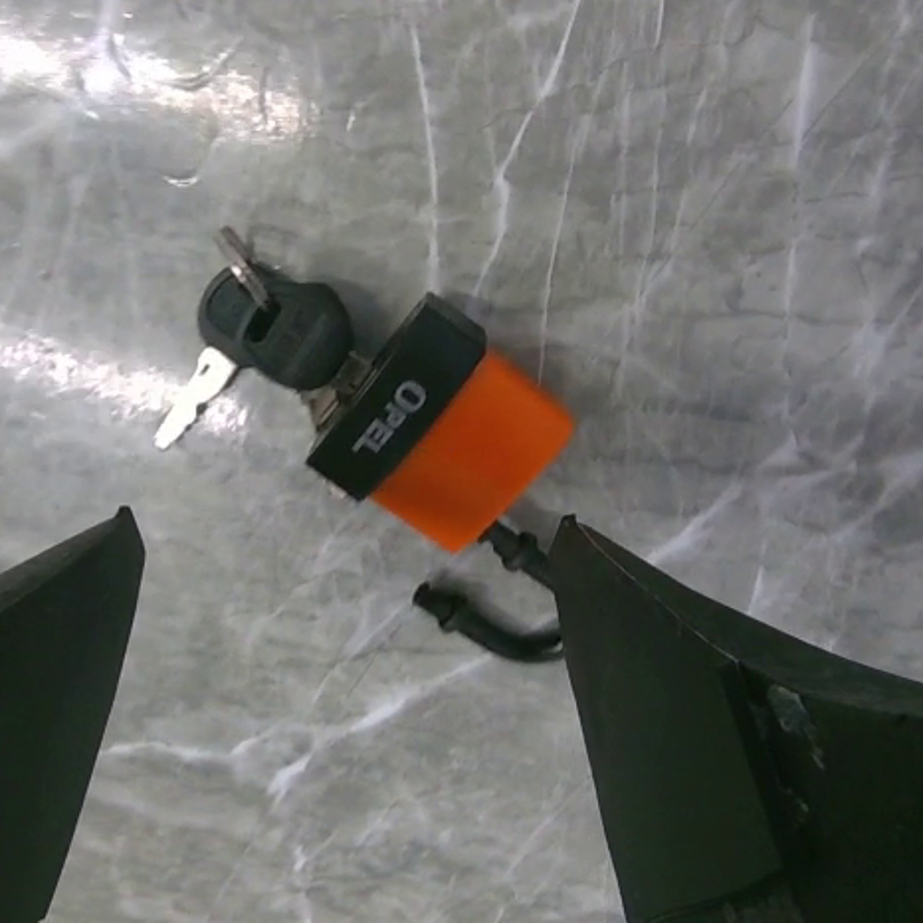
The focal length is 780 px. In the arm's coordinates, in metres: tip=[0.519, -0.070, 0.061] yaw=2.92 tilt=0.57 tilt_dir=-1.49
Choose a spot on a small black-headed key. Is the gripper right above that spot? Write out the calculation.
Small black-headed key: at (268, 323)
Spot straight below the gripper: (365, 493)
Error right in the picture ~ -0.023 m
Error up in the picture ~ 0.035 m
Picture right, in the arm's axes = (cos(yaw), sin(yaw)) = (cos(2.92), sin(2.92)) = (-0.976, 0.220)
Picture up, in the arm's axes = (-sin(yaw), cos(yaw)) = (-0.220, -0.976)
Move = error right * picture right + error up * picture up = -0.023 * (-0.976, 0.220) + 0.035 * (-0.220, -0.976) = (0.015, -0.039) m
Target = tip + move = (0.519, -0.070) + (0.015, -0.039) = (0.534, -0.109) m
Distance to move = sqrt(0.015**2 + (-0.039)**2) = 0.042 m
Lined up (within 0.02 m)? 0.042 >= 0.02, so no
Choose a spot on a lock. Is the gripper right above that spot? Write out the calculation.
Lock: at (444, 432)
Spot straight below the gripper: (365, 493)
Error right in the picture ~ 0.017 m
Error up in the picture ~ 0.015 m
Picture right, in the arm's axes = (cos(yaw), sin(yaw)) = (cos(2.92), sin(2.92)) = (-0.976, 0.220)
Picture up, in the arm's axes = (-sin(yaw), cos(yaw)) = (-0.220, -0.976)
Move = error right * picture right + error up * picture up = 0.017 * (-0.976, 0.220) + 0.015 * (-0.220, -0.976) = (-0.020, -0.011) m
Target = tip + move = (0.519, -0.070) + (-0.020, -0.011) = (0.499, -0.081) m
Distance to move = sqrt((-0.020)**2 + (-0.011)**2) = 0.023 m
Lined up (within 0.02 m)? 0.023 >= 0.02, so no
